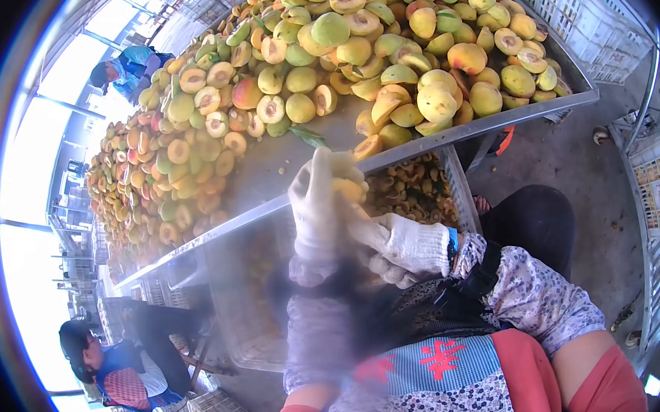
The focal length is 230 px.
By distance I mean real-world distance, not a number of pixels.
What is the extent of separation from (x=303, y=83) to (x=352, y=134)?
0.136m

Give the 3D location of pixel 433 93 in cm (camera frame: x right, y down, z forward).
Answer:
(13.0, -14.9, 25.4)

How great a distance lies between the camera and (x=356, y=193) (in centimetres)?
28.9

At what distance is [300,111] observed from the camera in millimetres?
399

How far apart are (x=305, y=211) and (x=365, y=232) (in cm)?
7.1

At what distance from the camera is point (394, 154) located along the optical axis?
1.013 ft

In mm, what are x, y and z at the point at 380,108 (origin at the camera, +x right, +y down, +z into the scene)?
(71, -143, 312)

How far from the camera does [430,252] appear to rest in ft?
0.751

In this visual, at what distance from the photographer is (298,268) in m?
0.285

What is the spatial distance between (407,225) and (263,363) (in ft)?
2.130

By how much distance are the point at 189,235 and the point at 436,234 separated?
0.552m

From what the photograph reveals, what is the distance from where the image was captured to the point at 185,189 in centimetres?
47.6

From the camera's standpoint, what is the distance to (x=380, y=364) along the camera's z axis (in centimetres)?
20.8

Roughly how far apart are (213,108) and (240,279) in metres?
0.533

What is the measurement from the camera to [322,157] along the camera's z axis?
25.5cm

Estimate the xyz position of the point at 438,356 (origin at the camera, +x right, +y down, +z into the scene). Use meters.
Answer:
(0.109, 0.158, 0.185)

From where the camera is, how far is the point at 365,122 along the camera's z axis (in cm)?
36.1

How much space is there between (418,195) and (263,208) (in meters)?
0.412
